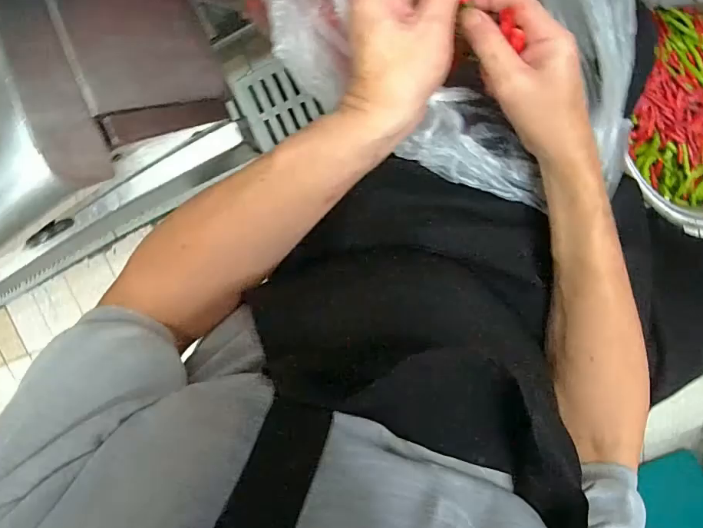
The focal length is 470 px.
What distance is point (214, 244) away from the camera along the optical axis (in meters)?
0.30

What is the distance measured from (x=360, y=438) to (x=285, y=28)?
29.3cm

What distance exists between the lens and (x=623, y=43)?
0.29m

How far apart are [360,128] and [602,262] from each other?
0.633 feet

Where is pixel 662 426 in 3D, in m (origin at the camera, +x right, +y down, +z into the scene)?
(0.884, 0.448, 1.062)

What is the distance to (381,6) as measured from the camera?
27.1cm

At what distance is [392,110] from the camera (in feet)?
0.95

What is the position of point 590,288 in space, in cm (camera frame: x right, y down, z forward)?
(17.2, 1.7, 30.8)

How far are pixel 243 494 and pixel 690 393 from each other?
1341mm

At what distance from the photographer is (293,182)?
30.7cm

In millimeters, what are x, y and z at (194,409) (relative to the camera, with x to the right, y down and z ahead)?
(-73, 68, 205)

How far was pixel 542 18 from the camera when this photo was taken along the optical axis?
0.27 metres

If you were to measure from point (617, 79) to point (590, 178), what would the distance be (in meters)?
0.10

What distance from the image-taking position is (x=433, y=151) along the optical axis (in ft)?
1.16

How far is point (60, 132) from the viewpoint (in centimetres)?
20.0

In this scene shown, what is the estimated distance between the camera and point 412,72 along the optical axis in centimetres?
28.3
